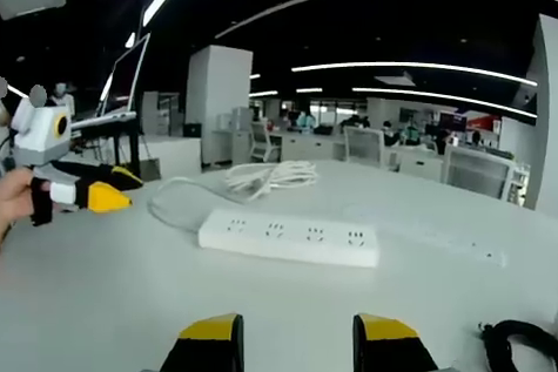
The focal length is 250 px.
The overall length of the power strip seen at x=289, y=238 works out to 202 millimetres.
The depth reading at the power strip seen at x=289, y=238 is 265 millimetres.
